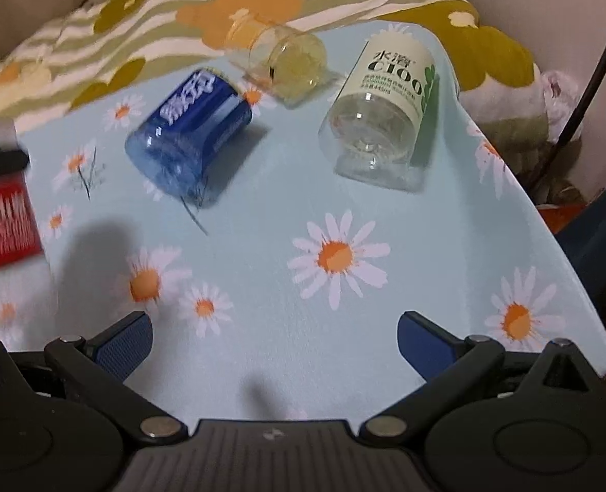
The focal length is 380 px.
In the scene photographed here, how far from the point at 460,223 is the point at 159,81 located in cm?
33.1

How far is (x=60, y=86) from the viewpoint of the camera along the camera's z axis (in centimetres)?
77.7

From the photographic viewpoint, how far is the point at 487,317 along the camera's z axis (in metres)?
0.190

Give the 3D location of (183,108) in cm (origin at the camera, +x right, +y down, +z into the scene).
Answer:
(-8.2, -9.6, 24.6)

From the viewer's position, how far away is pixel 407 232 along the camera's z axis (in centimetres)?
24.0

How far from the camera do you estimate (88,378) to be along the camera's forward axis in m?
0.068

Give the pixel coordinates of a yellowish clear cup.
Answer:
(282,57)

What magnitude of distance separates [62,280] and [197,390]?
15.2 centimetres

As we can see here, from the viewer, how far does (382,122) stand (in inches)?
8.91

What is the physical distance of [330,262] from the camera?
9.39 inches

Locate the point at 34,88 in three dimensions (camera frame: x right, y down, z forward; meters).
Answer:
(-0.718, -0.418, 0.783)

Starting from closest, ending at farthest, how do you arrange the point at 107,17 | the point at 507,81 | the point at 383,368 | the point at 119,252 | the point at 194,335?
the point at 383,368, the point at 194,335, the point at 119,252, the point at 507,81, the point at 107,17

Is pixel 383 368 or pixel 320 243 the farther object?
pixel 320 243

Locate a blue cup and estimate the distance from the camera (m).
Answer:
(189,135), 0.244 m

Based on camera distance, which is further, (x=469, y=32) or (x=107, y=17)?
(x=107, y=17)

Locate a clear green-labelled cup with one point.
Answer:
(380, 119)

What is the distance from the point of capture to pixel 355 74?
0.777ft

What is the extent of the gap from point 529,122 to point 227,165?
1.340ft

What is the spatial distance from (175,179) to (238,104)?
0.238 ft

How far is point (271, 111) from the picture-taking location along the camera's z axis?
31.1 centimetres
